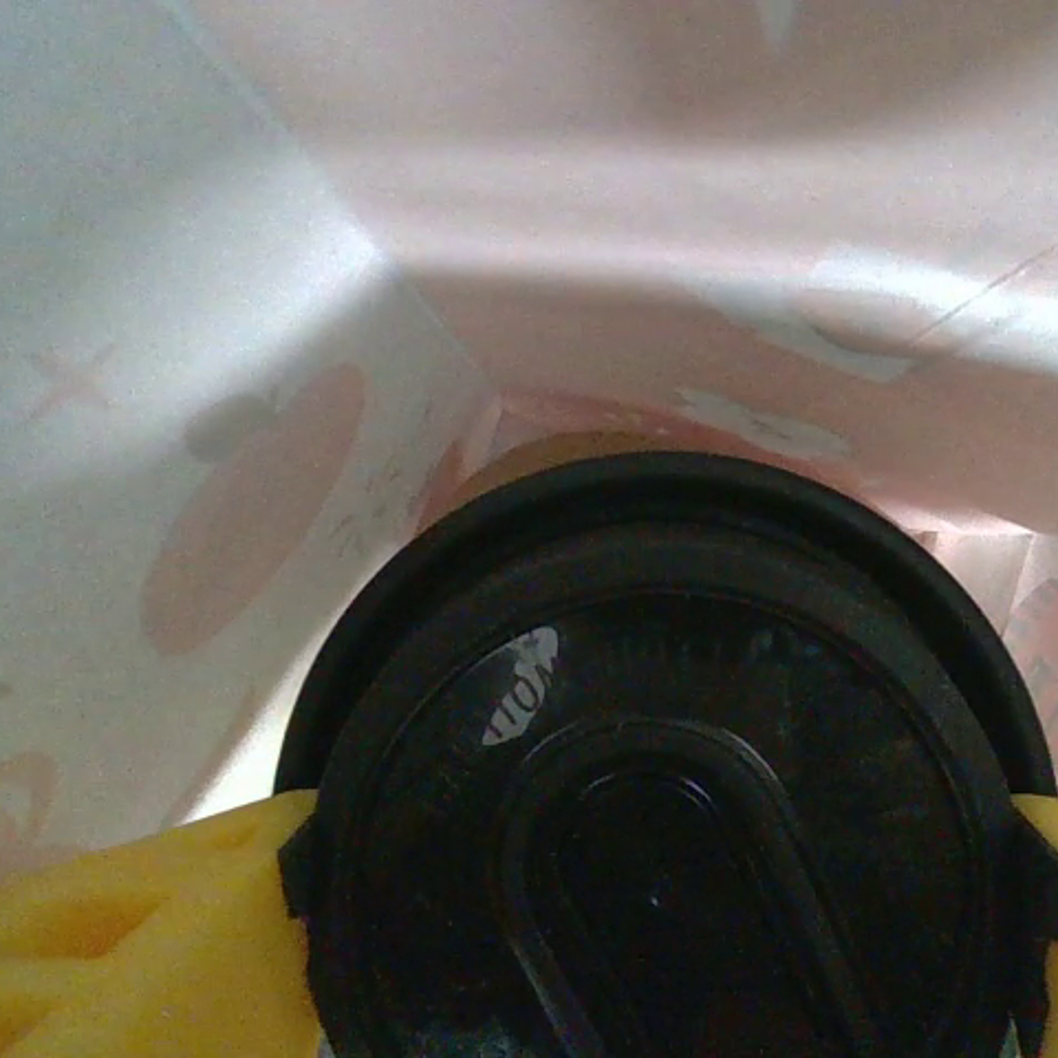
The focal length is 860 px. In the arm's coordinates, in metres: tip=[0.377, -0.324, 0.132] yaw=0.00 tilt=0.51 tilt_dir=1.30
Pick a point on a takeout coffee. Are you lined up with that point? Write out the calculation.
Takeout coffee: at (664, 772)
Where the gripper would land: (666, 842)
Gap right in the picture ≈ -0.002 m
Gap up in the picture ≈ 0.011 m
Picture right, in the arm's axes = (cos(yaw), sin(yaw)) = (cos(0.00), sin(0.00)) = (1.000, 0.000)
Picture up, in the arm's axes = (-sin(yaw), cos(yaw)) = (0.000, 1.000)
Move = gap right * picture right + gap up * picture up = -0.002 * (1.000, 0.000) + 0.011 * (0.000, 1.000) = (-0.002, 0.011) m
New position = tip + move = (0.377, -0.324) + (-0.002, 0.011) = (0.375, -0.313) m
Distance to move = sqrt((-0.002)^2 + 0.011^2) = 0.011 m
Lined up (within 0.02 m)? 0.011 < 0.02, so yes
